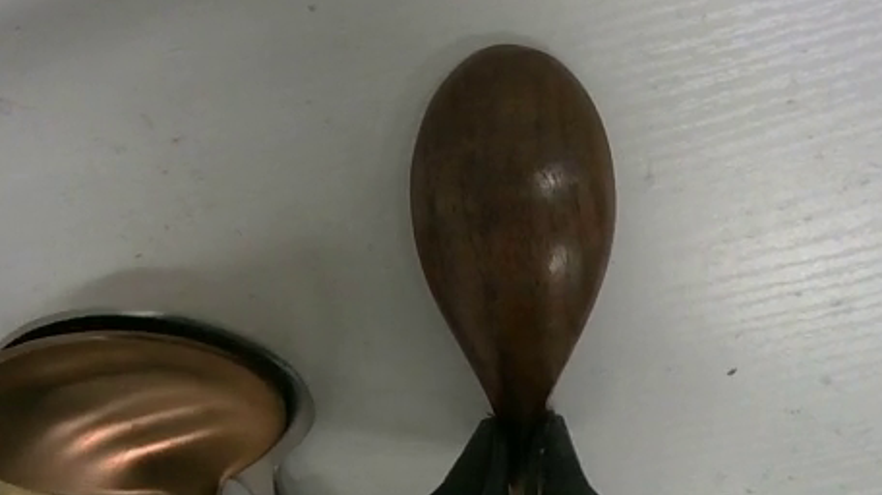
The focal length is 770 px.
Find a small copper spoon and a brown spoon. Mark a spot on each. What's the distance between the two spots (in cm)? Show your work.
Small copper spoon: at (109, 414), depth ≈ 12.3 cm
Brown spoon: at (513, 169), depth ≈ 11.2 cm
Gap across the image ≈ 7.6 cm
Depth gap = 12.3 - 11.2 = 1.1 cm
Total distance = √(gap across the image² + depth gap²) = √(7.6² + 1.1²) = 7.7 cm
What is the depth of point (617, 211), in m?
0.13
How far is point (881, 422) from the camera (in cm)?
15.7
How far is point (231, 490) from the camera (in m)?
0.16
